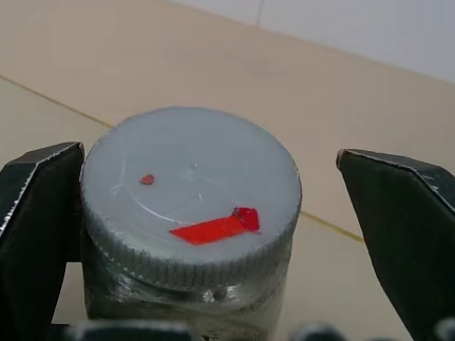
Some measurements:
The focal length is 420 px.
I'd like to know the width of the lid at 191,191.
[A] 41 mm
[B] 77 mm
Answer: A
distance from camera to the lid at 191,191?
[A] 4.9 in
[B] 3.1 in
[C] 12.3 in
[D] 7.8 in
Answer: B
